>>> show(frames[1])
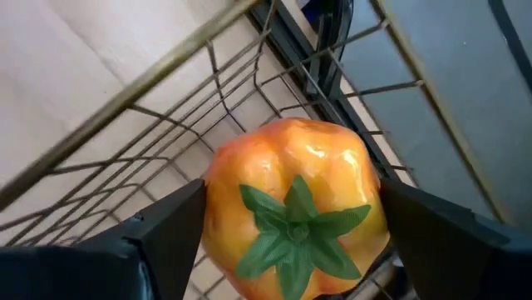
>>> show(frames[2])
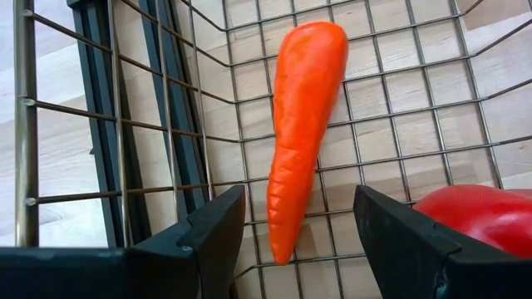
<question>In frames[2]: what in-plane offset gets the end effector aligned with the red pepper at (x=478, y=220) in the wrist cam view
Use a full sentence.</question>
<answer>Lining the jaws up with the red pepper at (x=478, y=220) requires a translation of 2.6 inches right and 0.0 inches down.</answer>
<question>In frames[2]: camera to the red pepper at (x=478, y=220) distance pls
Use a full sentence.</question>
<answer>Measured from the camera, the red pepper at (x=478, y=220) is 3.7 inches away.</answer>
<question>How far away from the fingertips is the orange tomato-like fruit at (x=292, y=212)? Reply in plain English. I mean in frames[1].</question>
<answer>Distance from the fingertips to the orange tomato-like fruit at (x=292, y=212): 0.6 inches.</answer>
